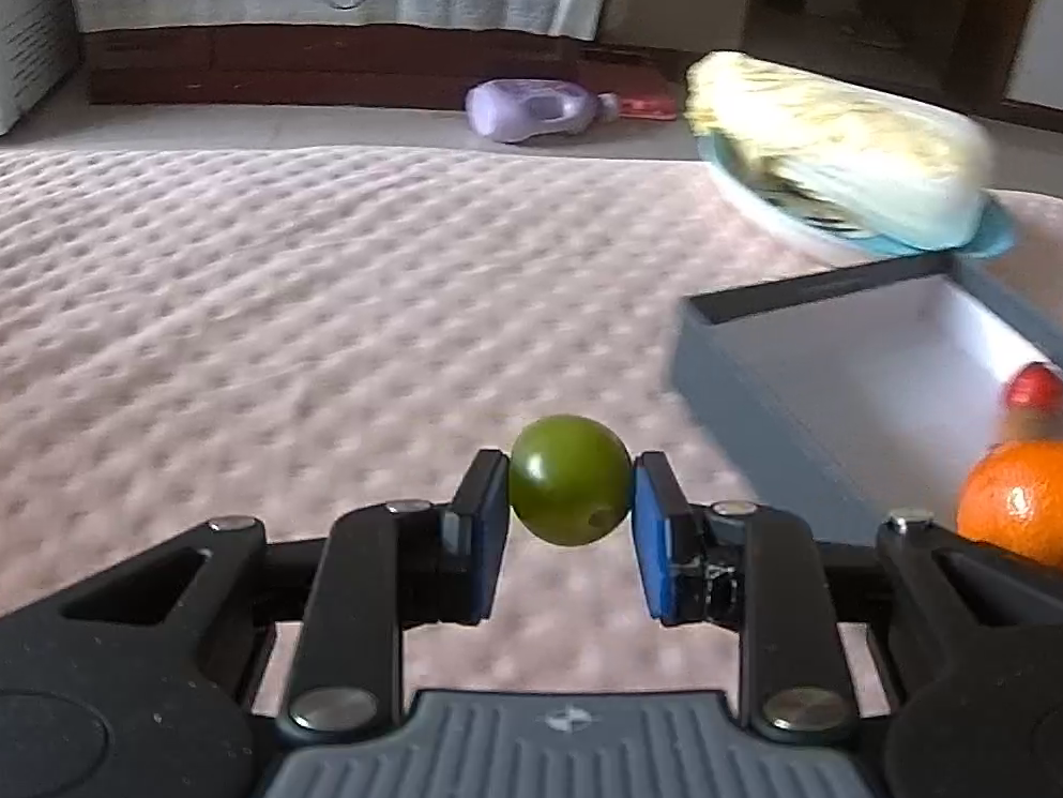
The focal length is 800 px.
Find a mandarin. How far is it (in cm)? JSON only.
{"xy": [1048, 510], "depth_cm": 12.6}
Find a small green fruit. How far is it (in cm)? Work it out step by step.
Location: (572, 481)
Endpoints: (565, 546), (575, 416)
Apparent size = √((575 − 565)² + (546 − 416)²) = 130 px
True size ≈ 2.6 cm
Distance = focal length × true size / apparent size = 800 × 2.6 / 130 = 16.0 cm
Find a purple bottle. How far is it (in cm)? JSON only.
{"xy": [537, 111], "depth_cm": 165.3}
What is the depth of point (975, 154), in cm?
42.2
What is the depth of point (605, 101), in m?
1.800
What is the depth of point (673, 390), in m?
0.327
